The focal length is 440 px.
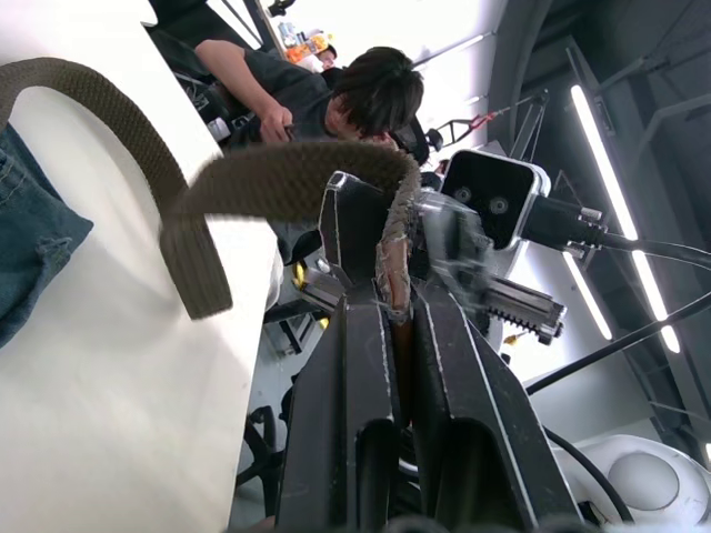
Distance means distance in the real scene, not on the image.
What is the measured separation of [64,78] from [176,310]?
0.171m

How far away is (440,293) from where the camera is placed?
81 mm

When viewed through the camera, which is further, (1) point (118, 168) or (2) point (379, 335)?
(1) point (118, 168)

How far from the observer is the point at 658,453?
0.875 ft

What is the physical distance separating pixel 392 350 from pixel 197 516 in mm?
236

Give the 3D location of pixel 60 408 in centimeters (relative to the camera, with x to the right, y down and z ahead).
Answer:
(-13.5, 6.6, 20.1)

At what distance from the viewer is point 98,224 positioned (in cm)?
27.8

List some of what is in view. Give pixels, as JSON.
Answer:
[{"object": "dark olive braided belt", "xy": [279, 179]}]

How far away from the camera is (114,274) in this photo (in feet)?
0.895

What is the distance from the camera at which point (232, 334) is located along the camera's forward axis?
0.380 metres

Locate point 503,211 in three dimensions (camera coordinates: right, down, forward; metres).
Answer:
(0.068, -0.024, 0.202)

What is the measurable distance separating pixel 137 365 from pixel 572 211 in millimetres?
248

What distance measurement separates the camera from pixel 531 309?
0.506 ft

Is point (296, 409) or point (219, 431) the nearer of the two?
point (296, 409)

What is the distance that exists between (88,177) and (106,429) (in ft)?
0.536

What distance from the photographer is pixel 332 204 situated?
10.8 centimetres

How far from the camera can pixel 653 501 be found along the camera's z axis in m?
0.247

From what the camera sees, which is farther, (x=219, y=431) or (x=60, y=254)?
(x=219, y=431)
